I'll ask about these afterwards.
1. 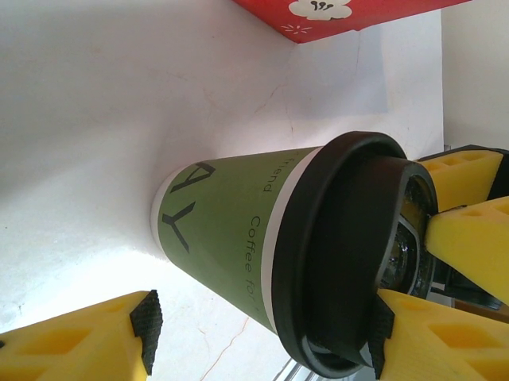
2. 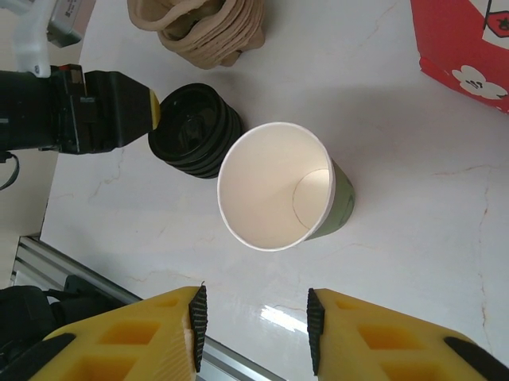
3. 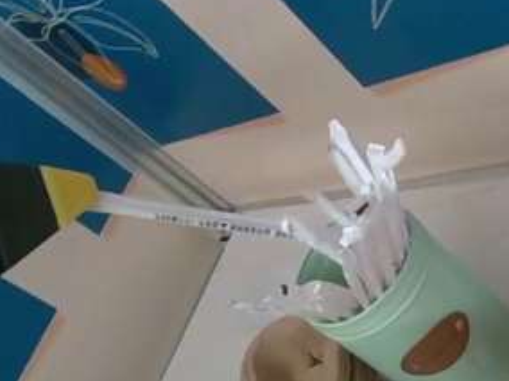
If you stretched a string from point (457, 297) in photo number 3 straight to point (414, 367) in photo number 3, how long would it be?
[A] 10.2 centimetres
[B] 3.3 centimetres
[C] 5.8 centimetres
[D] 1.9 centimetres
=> [C]
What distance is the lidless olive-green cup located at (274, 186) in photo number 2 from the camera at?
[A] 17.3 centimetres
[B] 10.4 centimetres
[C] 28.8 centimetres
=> [C]
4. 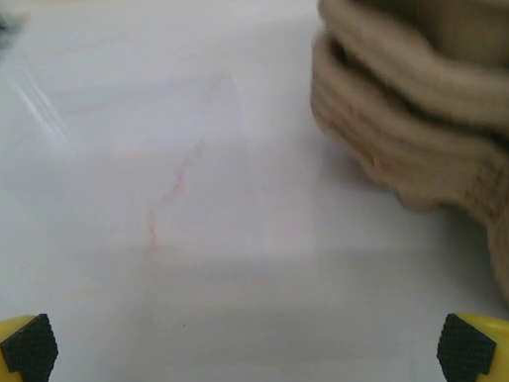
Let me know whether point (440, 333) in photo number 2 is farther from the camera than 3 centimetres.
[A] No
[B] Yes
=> [B]
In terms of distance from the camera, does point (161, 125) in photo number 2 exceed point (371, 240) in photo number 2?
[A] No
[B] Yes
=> [B]
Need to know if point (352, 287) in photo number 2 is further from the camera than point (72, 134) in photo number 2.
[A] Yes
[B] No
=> [A]
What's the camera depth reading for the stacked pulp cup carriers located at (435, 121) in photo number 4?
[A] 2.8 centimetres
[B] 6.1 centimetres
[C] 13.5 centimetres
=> [C]
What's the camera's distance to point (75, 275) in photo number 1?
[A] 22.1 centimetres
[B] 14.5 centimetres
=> [B]
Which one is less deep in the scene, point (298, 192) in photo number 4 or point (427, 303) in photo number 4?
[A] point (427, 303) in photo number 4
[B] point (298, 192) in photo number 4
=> [A]
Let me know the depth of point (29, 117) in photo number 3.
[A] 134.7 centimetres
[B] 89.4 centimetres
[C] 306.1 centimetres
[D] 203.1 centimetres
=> [B]
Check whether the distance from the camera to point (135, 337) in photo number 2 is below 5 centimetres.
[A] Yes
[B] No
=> [B]
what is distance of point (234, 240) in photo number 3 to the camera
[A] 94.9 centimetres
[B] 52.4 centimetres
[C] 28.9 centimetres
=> [A]
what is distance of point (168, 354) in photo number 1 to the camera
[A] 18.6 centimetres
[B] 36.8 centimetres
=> [A]
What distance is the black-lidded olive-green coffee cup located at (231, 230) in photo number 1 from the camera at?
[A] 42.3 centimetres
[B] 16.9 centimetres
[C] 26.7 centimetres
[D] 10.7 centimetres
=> [D]
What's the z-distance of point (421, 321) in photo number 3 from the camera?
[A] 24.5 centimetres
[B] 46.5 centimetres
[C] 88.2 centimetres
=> [B]
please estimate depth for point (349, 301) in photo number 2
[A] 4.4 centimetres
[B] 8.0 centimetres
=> [B]
